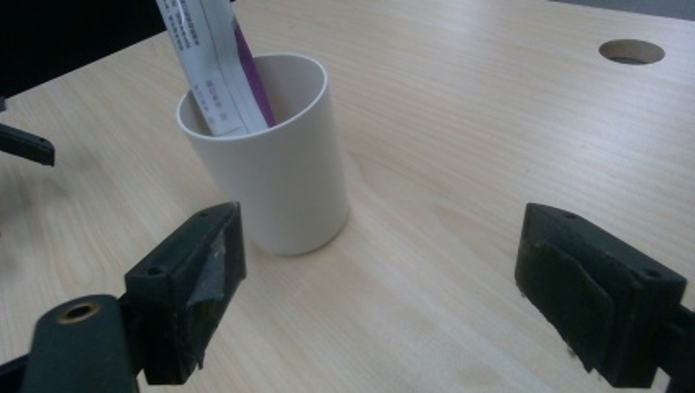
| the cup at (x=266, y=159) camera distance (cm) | 16.3 |
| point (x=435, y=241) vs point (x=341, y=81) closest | point (x=435, y=241) |
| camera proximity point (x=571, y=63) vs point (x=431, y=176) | point (x=431, y=176) |
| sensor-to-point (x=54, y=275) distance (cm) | 24.1 |
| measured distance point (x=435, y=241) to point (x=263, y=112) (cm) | 12.5 |
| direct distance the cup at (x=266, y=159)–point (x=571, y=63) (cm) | 31.3 |
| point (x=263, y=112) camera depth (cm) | 18.8 |
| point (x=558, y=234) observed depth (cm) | 8.1 |
